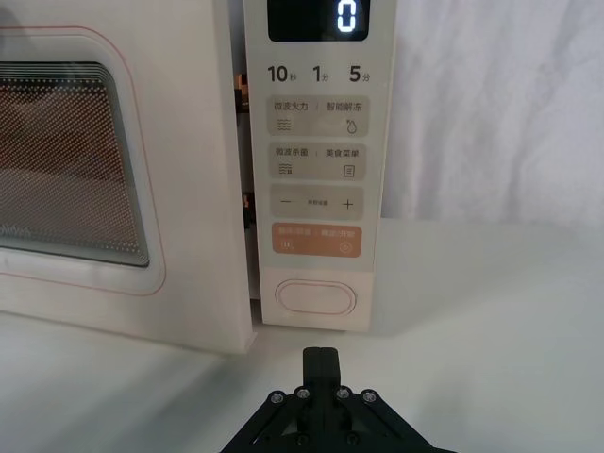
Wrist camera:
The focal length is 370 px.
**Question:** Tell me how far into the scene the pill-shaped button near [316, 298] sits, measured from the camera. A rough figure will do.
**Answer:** 264 mm

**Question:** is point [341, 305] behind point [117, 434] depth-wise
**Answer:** Yep

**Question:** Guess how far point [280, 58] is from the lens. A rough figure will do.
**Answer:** 200 mm

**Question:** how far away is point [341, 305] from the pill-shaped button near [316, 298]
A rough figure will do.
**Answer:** 18 mm

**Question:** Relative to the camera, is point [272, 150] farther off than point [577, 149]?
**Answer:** Nope

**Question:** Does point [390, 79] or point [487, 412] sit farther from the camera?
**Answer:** Point [487, 412]

